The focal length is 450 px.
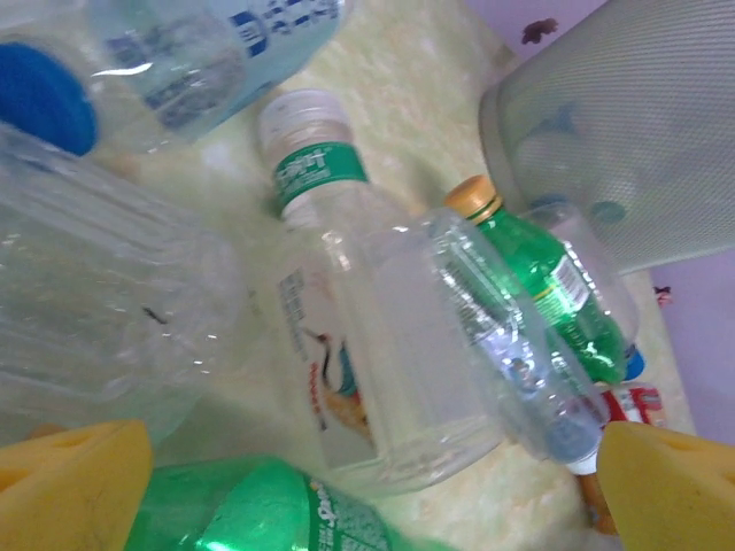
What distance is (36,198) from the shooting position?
88 mm

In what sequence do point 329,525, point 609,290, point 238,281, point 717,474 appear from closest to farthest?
point 717,474 < point 329,525 < point 238,281 < point 609,290

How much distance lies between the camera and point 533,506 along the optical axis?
272 millimetres

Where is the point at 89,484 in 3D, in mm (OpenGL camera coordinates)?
(-45, -34, -72)

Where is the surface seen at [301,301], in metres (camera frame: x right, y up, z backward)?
(-0.024, -0.010, -0.165)

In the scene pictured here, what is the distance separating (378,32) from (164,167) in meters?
0.21

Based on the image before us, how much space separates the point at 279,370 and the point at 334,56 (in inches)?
7.72

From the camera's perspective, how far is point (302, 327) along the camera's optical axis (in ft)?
0.54

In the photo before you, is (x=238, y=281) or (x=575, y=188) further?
(x=575, y=188)

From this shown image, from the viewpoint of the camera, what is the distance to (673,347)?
0.64m

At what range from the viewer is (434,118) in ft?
1.10

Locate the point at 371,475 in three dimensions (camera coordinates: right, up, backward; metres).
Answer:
(0.001, -0.065, -0.145)

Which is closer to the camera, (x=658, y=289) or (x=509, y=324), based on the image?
(x=509, y=324)

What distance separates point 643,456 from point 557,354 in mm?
170

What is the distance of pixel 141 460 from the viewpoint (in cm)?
9.0

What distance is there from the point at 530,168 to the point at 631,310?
133 millimetres

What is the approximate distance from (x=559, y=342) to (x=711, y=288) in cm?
53.7

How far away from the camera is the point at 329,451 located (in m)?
0.16

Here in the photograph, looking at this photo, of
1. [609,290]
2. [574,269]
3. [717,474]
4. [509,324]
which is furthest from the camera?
[609,290]

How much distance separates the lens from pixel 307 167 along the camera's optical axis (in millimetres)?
181

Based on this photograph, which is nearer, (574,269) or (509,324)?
(509,324)

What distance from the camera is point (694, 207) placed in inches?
11.81
